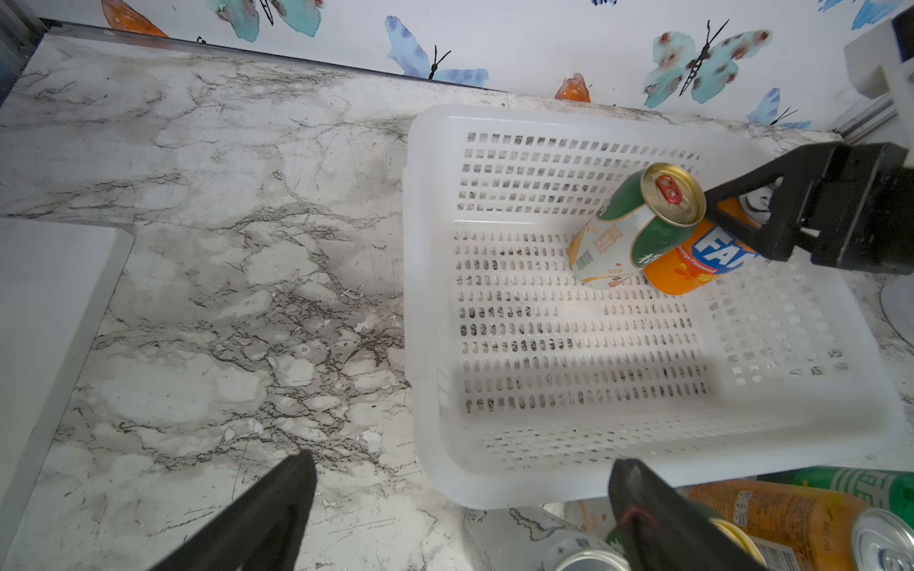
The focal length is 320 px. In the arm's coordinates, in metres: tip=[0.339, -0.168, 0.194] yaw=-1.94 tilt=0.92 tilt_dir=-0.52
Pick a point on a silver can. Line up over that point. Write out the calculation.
Silver can: pixel (519, 538)
Going straight down, the gripper lands at: (434, 464)
Gap right in the image: about 0.042 m
Gap up in the image: about -0.031 m
Image right, in the arm's axes = (cos(yaw), sin(yaw)) = (cos(-1.94), sin(-1.94)) = (-0.361, -0.933)
Image up, in the arm's axes = (-sin(yaw), cos(yaw)) = (0.933, -0.361)
Move = gap right * image right + gap up * image up = 0.042 * (-0.361, -0.933) + (-0.031) * (0.933, -0.361) = (-0.044, -0.028) m
Target = tip + move = (0.339, -0.168) + (-0.044, -0.028) = (0.295, -0.196) m
Length of the move = sqrt((-0.044)^2 + (-0.028)^2) = 0.052 m
Lined up already (within 0.02 m)? 0.052 >= 0.02, so no
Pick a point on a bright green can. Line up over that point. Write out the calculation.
Bright green can: pixel (645, 221)
Going straight down, the gripper lands at: (434, 464)
Gap right in the image: about 0.151 m
Gap up in the image: about 0.150 m
Image right, in the arm's axes = (cos(yaw), sin(yaw)) = (cos(-1.94), sin(-1.94)) = (-0.361, -0.933)
Image up, in the arm's axes = (-sin(yaw), cos(yaw)) = (0.933, -0.361)
Move = gap right * image right + gap up * image up = 0.151 * (-0.361, -0.933) + 0.150 * (0.933, -0.361) = (0.085, -0.195) m
Target = tip + move = (0.339, -0.168) + (0.085, -0.195) = (0.424, -0.363) m
Length of the move = sqrt(0.085^2 + (-0.195)^2) = 0.213 m
Lined up already (within 0.02 m)? 0.213 >= 0.02, so no
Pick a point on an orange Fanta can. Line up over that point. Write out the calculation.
Orange Fanta can: pixel (712, 252)
Going straight down, the gripper lands at: (434, 464)
Gap right in the image: about 0.230 m
Gap up in the image: about 0.145 m
Image right, in the arm's axes = (cos(yaw), sin(yaw)) = (cos(-1.94), sin(-1.94)) = (-0.361, -0.933)
Image up, in the arm's axes = (-sin(yaw), cos(yaw)) = (0.933, -0.361)
Move = gap right * image right + gap up * image up = 0.230 * (-0.361, -0.933) + 0.145 * (0.933, -0.361) = (0.052, -0.267) m
Target = tip + move = (0.339, -0.168) + (0.052, -0.267) = (0.391, -0.435) m
Length of the move = sqrt(0.052^2 + (-0.267)^2) = 0.272 m
Lined up already (within 0.02 m)? 0.272 >= 0.02, so no
